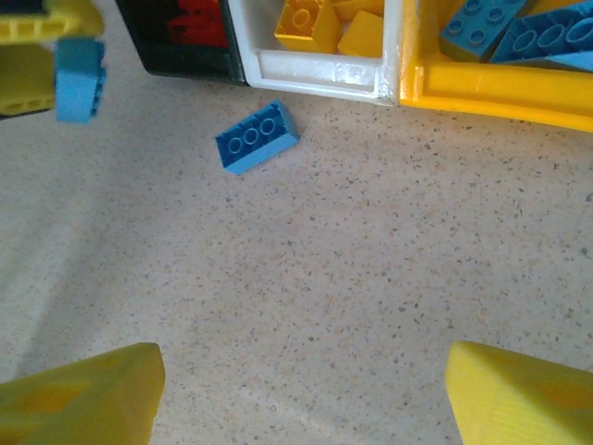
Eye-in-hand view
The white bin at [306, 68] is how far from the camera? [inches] 10.0
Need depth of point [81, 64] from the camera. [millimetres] 201
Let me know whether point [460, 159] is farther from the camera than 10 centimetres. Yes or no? Yes
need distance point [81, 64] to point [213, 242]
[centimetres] 16.5
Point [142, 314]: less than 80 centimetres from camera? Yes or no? Yes
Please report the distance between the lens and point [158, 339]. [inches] 13.1
